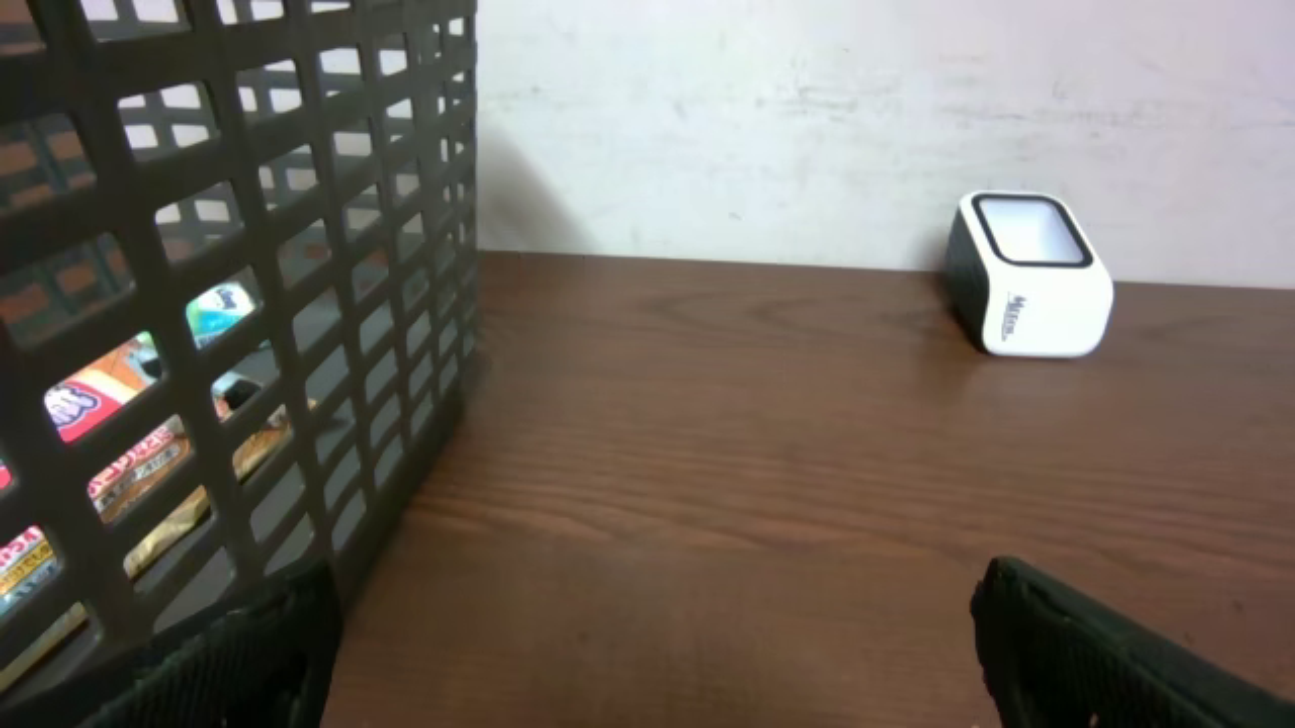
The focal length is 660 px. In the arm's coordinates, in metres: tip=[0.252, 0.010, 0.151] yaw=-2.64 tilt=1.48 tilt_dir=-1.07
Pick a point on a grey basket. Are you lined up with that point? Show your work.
Grey basket: pixel (239, 132)
Spot straight below the gripper: below the picture
Gap right in the picture: about -0.100 m
Gap up in the picture: about 0.097 m
Picture right, in the arm's axes = (cos(yaw), sin(yaw)) = (cos(-2.64), sin(-2.64)) = (-0.877, -0.481)
Picture up, in the arm's axes = (-sin(yaw), cos(yaw)) = (0.481, -0.877)
Move = gap right * picture right + gap up * picture up = -0.100 * (-0.877, -0.481) + 0.097 * (0.481, -0.877) = (0.134, -0.037) m
Goal = tip + move = (0.252, 0.010) + (0.134, -0.037) = (0.386, -0.027) m
Distance to move = sqrt(0.134^2 + (-0.037)^2) = 0.139 m
Lined up (within 0.02 m)? 0.139 >= 0.02, so no
